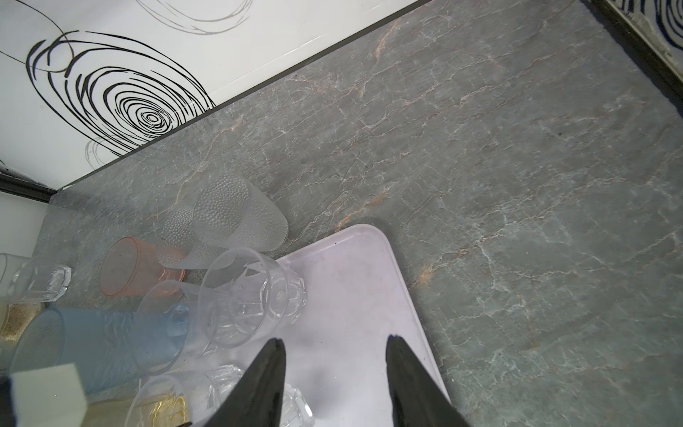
Please report the distance between the lens and pixel x=467, y=213.
257 millimetres
For this image, determine the depth of pixel x=490, y=315.
223 millimetres
How far from the camera would you say pixel x=448, y=174 is?
277 millimetres
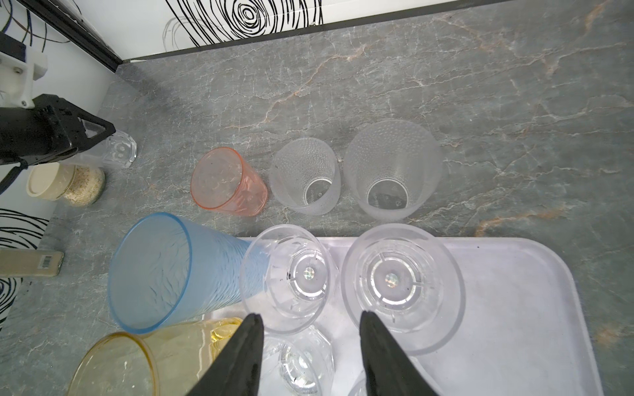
Please report the distance between the lens and pixel x=398, y=54.
324 millimetres
For this image, determine the depth of pixel x=129, y=83.
523 millimetres
How far from the camera would you say pixel x=146, y=298 is?
183 millimetres
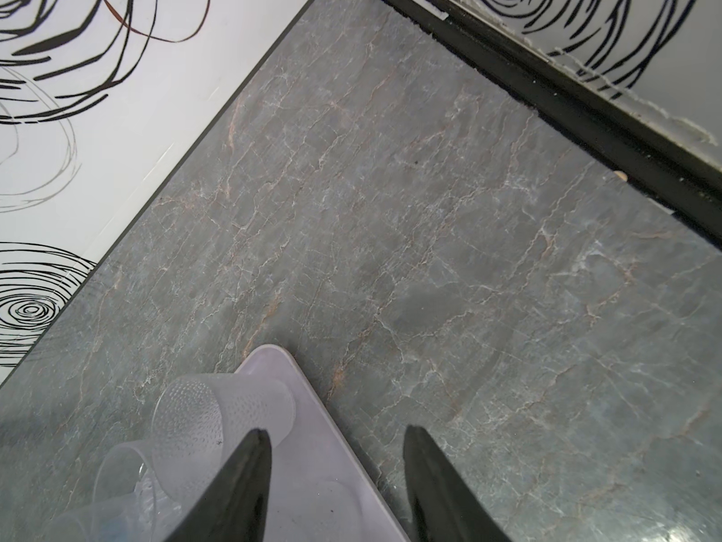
Please report the distance between the lens and pixel x=348, y=510.
246 millimetres
For this image, determine the depth of pixel x=631, y=332.
206 millimetres
How far from the camera would you say pixel x=172, y=427 is?
210 millimetres
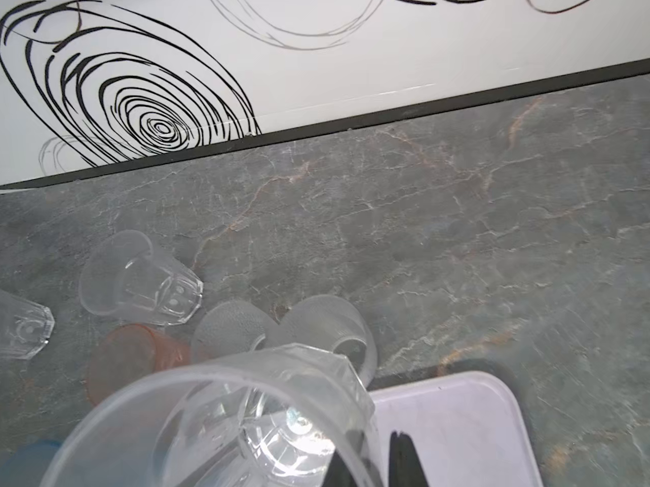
Please report the distance between the lens and pixel x=427, y=284.
347 millimetres
For this image, determine the depth of pixel x=314, y=114.
507 millimetres
How far from the camera would you say pixel x=71, y=12 is?
432 millimetres
